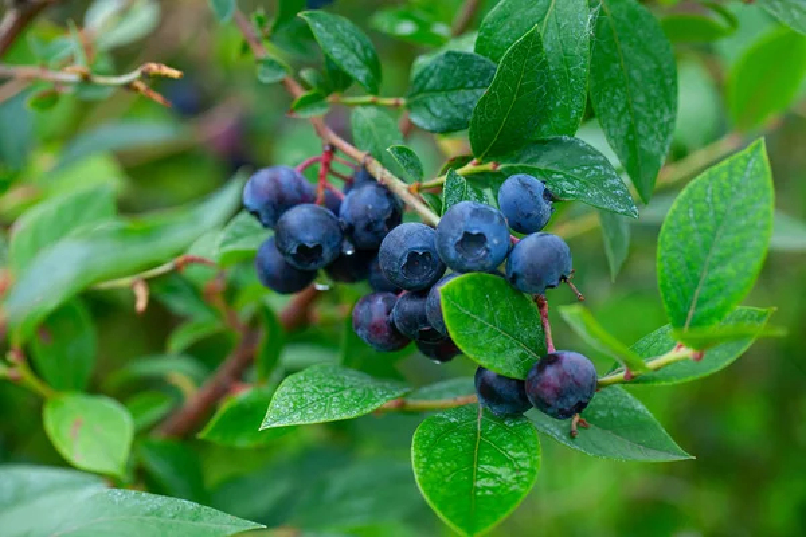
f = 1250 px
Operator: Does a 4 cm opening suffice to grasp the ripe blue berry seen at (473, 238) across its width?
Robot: Yep
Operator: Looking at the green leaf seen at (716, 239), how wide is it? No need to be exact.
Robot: 2 cm
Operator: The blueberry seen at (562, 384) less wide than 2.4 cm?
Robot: Yep
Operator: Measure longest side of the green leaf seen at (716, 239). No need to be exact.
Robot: 4 cm
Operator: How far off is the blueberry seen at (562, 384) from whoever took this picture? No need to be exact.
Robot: 24 cm
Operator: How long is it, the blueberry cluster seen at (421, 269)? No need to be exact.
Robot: 8 cm
